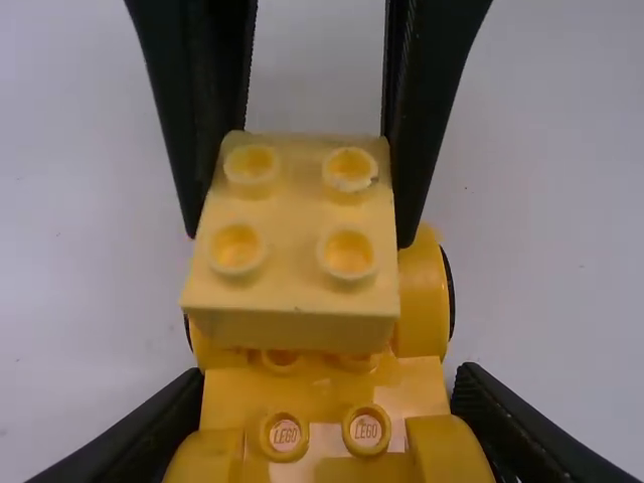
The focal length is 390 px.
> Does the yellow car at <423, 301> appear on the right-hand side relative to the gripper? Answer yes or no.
yes
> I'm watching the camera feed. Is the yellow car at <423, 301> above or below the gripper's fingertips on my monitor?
above
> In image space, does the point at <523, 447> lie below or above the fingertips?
below
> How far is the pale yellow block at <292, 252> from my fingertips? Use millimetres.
46 millimetres
